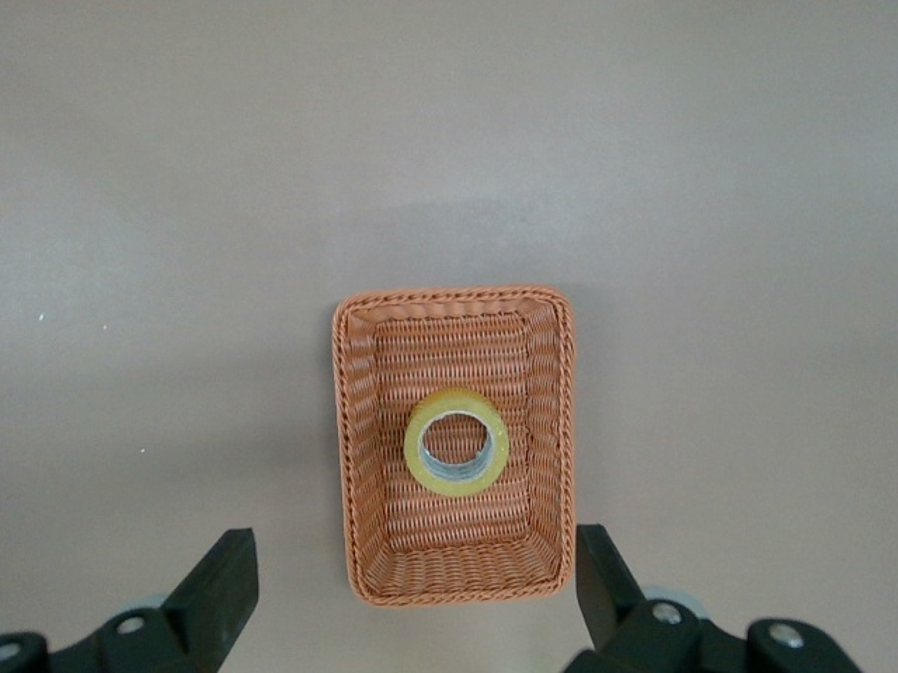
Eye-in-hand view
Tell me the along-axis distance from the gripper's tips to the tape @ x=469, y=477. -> The forward offset of the tape @ x=469, y=477 from the gripper's fingertips along the gripper's pointing direction is 41.4 cm.
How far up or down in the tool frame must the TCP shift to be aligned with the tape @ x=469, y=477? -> The up/down offset of the tape @ x=469, y=477 from the tool axis, in the gripper's frame, is 14.0 cm down.
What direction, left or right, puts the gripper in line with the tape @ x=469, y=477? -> Relative to the gripper, the tape @ x=469, y=477 is on the right.
